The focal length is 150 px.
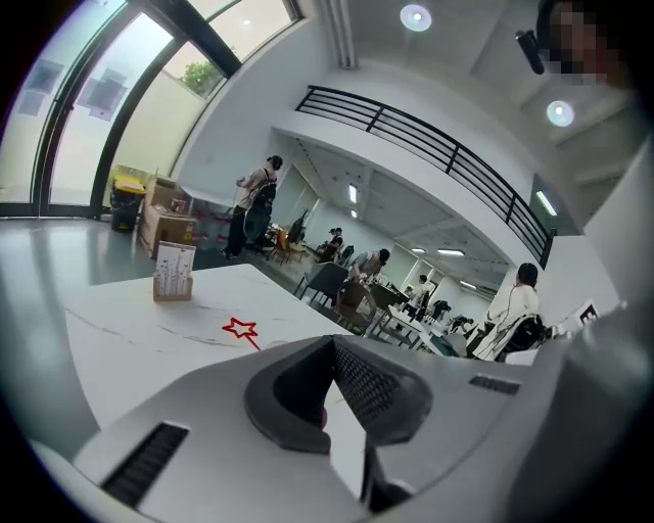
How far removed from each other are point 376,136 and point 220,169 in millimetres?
2578

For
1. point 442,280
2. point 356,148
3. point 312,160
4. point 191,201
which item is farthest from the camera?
point 442,280

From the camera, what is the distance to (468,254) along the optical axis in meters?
3.367

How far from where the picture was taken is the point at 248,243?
3543 mm

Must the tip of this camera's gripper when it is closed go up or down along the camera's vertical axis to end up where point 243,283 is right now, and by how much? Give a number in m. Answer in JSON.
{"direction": "down", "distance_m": 0.040}

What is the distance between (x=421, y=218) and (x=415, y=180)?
72.07 inches

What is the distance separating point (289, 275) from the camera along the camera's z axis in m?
3.454

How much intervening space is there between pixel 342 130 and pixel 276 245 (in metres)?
2.949

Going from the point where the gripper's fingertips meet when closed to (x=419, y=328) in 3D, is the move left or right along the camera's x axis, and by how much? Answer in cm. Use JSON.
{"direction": "right", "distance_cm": 143.5}

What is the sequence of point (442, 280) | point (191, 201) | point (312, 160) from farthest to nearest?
point (442, 280)
point (312, 160)
point (191, 201)

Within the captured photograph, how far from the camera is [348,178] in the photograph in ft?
12.270

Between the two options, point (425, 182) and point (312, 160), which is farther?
point (312, 160)

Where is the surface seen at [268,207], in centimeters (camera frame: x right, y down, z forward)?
(-94.9, -80.6, 222.6)

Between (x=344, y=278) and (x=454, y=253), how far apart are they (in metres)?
3.409

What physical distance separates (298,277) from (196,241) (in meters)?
2.272

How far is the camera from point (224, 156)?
1930 millimetres

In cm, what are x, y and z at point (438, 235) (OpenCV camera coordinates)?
(295.4, -66.9, 367.3)

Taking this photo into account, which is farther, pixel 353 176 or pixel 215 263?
pixel 353 176

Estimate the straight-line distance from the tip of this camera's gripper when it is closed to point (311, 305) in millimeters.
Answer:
2272

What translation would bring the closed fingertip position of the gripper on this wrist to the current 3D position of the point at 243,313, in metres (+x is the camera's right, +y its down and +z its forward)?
(-0.272, 0.110, 0.316)

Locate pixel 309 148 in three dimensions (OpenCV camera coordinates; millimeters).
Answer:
(-504, -2707, 3264)

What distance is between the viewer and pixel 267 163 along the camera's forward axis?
1941mm

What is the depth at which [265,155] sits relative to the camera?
8.756 feet

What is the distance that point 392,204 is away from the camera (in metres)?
3.843

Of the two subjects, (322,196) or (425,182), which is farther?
(322,196)

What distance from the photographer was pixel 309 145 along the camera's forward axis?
3.099 m

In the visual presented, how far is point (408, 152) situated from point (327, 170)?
8.238 ft
